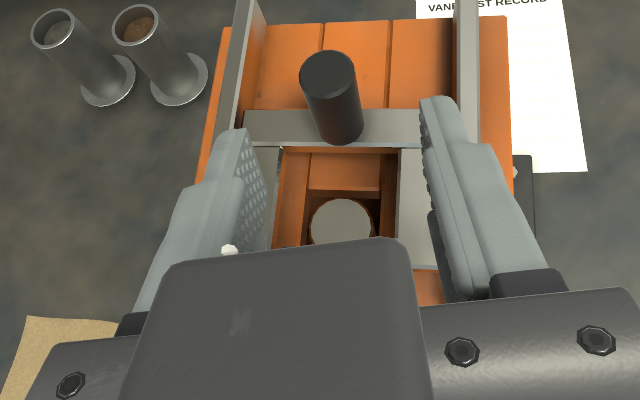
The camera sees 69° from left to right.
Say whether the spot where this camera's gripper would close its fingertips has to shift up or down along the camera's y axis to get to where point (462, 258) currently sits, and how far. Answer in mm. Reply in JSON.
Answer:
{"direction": "down", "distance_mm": 29}

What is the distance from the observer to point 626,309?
6.6 centimetres

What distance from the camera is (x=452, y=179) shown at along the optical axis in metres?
0.11

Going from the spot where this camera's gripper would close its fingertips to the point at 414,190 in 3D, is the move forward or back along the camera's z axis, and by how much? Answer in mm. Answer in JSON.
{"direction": "forward", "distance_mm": 46}

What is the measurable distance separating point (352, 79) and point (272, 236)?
3.06 inches

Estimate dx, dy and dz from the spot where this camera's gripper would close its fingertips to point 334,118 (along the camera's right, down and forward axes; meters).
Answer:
(0.000, -0.016, 0.033)

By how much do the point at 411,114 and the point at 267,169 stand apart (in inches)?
2.80

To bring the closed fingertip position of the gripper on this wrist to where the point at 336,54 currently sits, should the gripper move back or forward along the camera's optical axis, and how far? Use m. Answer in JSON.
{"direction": "forward", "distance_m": 0.023}

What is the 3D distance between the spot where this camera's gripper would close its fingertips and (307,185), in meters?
0.08

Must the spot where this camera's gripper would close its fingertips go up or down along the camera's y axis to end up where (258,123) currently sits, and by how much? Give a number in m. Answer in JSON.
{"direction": "up", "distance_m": 0.020}

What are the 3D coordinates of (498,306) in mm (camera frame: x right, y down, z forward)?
(27, 16, 71)

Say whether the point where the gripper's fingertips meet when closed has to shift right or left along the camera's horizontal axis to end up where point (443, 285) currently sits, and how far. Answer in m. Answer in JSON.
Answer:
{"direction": "right", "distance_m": 0.025}

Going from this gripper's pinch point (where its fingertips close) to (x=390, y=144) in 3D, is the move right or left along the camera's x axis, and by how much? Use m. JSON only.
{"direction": "right", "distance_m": 0.026}

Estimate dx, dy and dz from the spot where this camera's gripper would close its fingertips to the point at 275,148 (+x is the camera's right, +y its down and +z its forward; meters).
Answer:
(-0.027, -0.007, 0.065)

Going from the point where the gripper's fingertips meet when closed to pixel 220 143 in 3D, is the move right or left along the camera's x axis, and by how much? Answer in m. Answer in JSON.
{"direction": "left", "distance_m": 0.037}

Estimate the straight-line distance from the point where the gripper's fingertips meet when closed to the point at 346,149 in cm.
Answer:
6.4

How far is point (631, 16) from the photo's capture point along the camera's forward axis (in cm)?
46.7

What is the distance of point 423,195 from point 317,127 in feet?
0.18

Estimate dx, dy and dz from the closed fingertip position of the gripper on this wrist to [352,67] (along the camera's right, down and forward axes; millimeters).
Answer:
(6, -33, 21)

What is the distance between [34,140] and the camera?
21.59 inches
